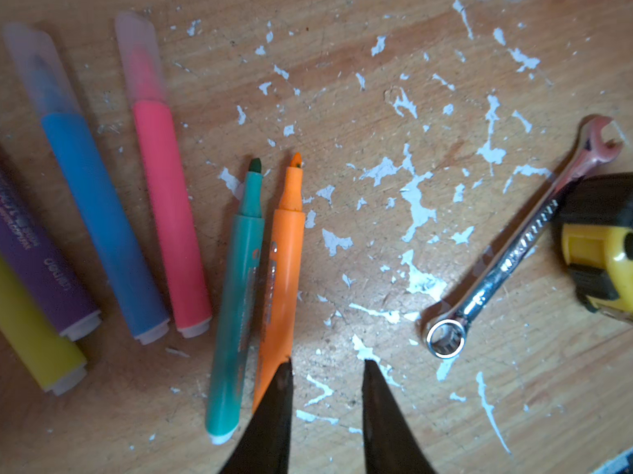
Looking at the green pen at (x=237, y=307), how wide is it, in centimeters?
1.5 cm, roughly.

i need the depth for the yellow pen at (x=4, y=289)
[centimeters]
The yellow pen at (x=4, y=289) sits about 11.2 cm away.

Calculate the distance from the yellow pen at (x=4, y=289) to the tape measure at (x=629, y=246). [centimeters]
Looks like 27.5 cm.

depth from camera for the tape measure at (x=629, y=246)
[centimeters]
About 13.0 cm from the camera.

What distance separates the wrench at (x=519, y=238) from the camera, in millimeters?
Its depth is about 152 mm.

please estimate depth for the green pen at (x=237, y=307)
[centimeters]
Approximately 12.6 cm.

